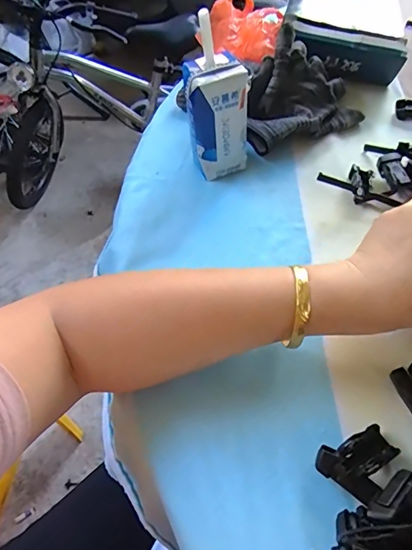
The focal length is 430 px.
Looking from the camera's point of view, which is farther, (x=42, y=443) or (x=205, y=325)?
(x=42, y=443)

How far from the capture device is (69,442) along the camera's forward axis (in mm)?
1081

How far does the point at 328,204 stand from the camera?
39.6 cm

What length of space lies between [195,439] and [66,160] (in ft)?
6.044

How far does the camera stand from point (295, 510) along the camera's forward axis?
0.249 meters

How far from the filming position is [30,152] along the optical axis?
4.903 ft

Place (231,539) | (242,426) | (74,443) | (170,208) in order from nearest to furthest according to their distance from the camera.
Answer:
1. (231,539)
2. (242,426)
3. (170,208)
4. (74,443)

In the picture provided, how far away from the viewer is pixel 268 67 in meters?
0.443

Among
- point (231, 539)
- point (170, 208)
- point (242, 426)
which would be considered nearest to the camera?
point (231, 539)

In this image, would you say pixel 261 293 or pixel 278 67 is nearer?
pixel 261 293

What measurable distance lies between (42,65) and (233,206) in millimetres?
1193

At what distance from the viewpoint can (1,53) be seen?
1.812 metres

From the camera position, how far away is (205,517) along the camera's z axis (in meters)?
0.247

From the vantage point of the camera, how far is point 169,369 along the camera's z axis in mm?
280

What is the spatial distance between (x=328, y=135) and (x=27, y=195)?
1475 millimetres

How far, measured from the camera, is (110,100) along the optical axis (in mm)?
1537

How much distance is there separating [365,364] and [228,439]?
0.110m

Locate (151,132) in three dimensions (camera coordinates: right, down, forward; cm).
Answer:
(-6.2, -16.3, 49.2)

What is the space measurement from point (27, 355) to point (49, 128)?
56.69 inches

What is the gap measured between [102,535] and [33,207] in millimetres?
1417

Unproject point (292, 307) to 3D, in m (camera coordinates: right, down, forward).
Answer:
(0.053, 0.020, 0.262)

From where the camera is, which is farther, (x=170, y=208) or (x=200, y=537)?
(x=170, y=208)

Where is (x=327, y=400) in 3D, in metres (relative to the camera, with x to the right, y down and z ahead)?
(0.082, 0.085, 0.289)
